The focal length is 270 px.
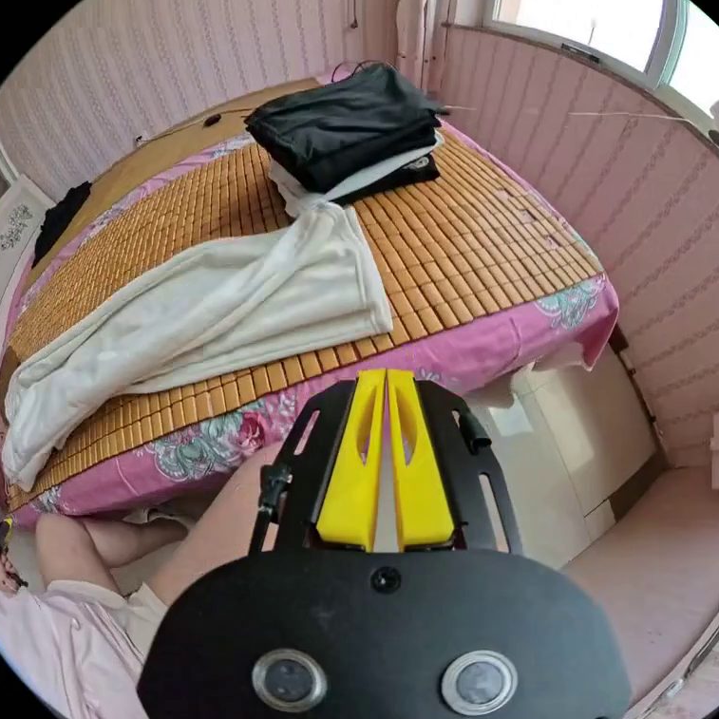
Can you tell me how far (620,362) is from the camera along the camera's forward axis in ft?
2.73

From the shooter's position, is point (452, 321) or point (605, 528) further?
point (605, 528)

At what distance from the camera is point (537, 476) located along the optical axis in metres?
0.72

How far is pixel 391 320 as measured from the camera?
34.8cm

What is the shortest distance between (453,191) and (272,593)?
1.985ft

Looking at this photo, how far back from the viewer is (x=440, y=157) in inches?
20.51

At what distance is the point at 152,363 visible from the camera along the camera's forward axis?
325 millimetres

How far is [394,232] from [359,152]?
0.484 feet

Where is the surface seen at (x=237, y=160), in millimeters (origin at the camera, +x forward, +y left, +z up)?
(611, 362, 570)

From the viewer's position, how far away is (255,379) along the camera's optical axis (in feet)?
1.12

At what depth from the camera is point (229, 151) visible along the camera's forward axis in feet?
2.15

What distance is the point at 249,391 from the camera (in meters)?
0.34

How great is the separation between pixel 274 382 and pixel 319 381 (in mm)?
59

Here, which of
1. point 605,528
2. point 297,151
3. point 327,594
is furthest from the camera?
point 605,528

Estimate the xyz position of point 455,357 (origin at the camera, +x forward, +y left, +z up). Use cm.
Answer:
(33.6, -12.5, 0.3)

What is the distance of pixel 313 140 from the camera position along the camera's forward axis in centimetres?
33.0

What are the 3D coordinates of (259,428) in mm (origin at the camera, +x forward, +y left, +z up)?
(327, 130, -87)

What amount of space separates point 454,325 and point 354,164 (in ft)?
1.02

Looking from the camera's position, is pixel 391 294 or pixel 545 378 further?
pixel 545 378

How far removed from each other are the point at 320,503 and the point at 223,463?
0.34 m

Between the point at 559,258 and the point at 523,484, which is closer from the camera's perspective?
the point at 559,258

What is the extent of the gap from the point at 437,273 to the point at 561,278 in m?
0.23

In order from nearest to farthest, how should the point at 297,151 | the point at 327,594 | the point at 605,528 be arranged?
the point at 327,594 → the point at 297,151 → the point at 605,528
